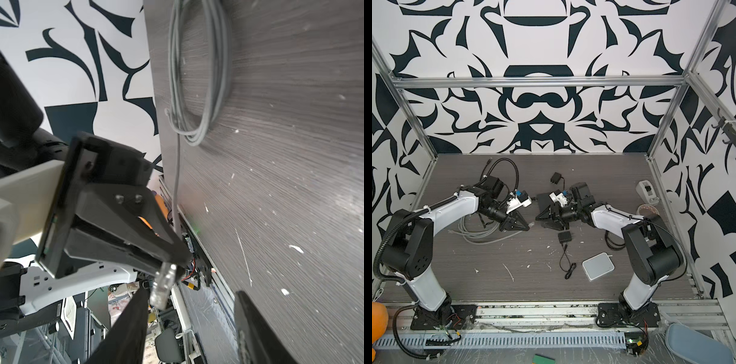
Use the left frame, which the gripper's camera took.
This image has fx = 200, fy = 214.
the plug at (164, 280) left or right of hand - Left
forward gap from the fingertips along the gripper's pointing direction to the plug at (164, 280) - 0.8 inches
